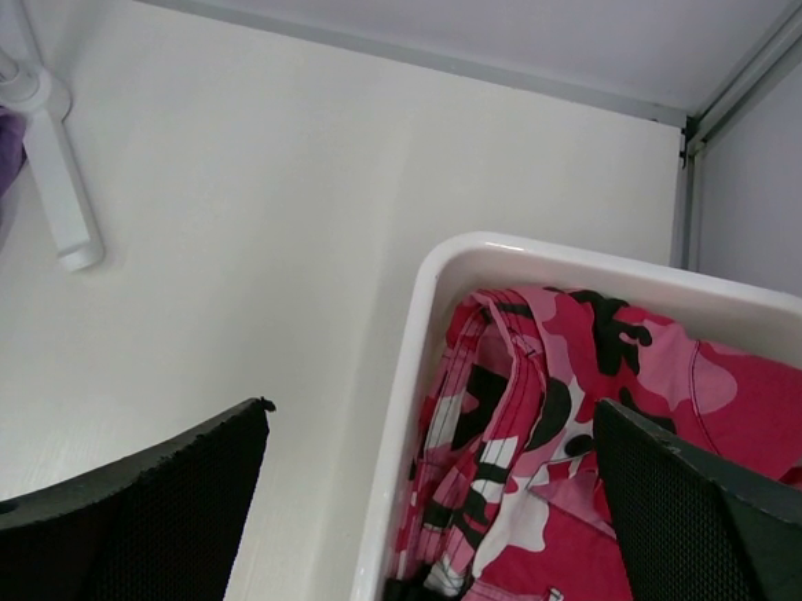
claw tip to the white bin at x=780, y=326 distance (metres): 0.31
